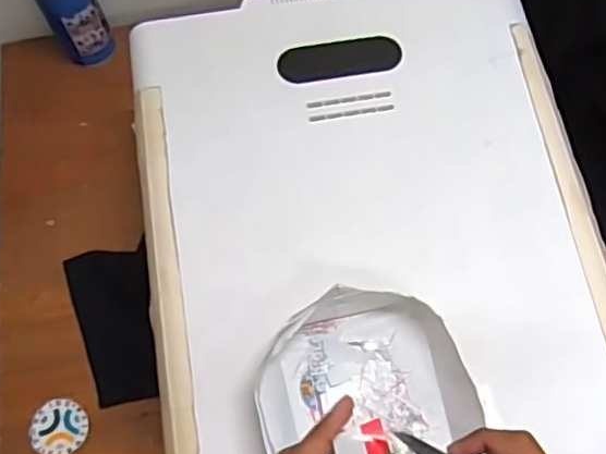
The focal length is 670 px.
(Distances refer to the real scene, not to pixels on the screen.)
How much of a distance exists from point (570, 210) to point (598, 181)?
186 mm

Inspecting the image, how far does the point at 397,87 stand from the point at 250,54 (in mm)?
149

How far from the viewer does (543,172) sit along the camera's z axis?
23.94 inches

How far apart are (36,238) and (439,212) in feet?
1.56

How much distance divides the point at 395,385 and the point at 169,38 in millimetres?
406

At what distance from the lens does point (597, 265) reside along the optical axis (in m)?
0.57

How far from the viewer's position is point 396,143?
63.2 cm

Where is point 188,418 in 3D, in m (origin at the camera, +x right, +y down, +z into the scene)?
(-0.092, 0.155, 0.546)

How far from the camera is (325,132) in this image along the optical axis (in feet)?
2.11

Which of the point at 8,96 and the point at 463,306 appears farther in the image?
the point at 8,96

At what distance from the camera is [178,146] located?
64.8 centimetres

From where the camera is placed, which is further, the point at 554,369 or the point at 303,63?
the point at 303,63

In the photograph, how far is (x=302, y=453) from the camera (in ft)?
1.23

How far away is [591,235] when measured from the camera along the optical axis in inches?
23.13

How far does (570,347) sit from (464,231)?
0.440 ft

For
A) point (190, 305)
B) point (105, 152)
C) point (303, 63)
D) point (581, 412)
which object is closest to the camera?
point (581, 412)

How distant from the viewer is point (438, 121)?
2.090ft

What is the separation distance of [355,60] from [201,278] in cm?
26.4

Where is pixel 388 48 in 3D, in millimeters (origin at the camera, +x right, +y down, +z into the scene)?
(87, -178, 676)

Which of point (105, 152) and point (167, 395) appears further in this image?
point (105, 152)

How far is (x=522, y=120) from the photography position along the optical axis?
0.63 metres

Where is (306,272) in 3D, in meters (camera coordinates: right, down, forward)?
(0.004, 0.040, 0.589)

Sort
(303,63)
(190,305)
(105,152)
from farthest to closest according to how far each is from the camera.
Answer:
(105,152) → (303,63) → (190,305)
